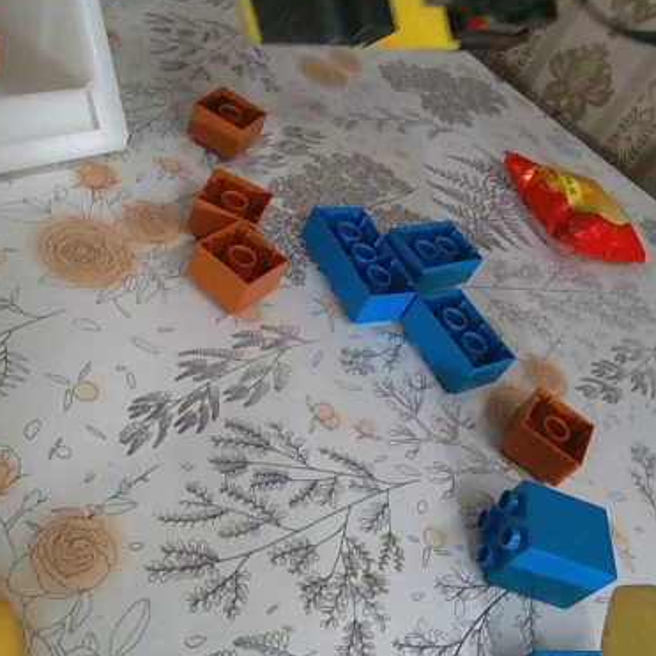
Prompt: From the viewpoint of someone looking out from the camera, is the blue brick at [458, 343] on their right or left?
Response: right

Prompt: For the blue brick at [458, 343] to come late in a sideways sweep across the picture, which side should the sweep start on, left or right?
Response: left

